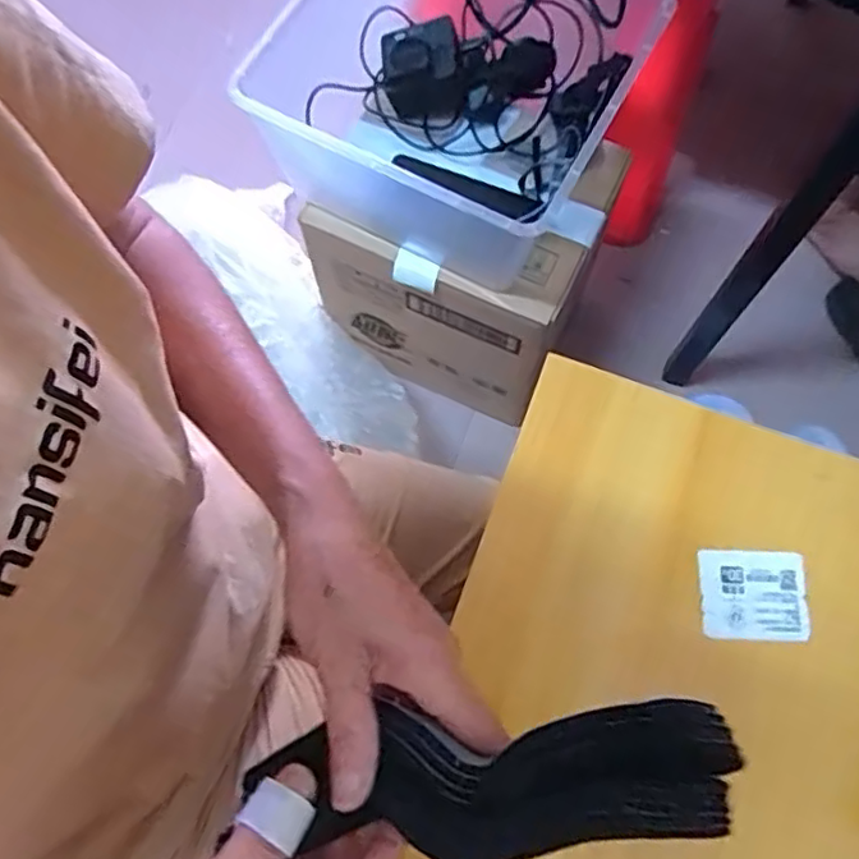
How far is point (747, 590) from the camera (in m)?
0.407
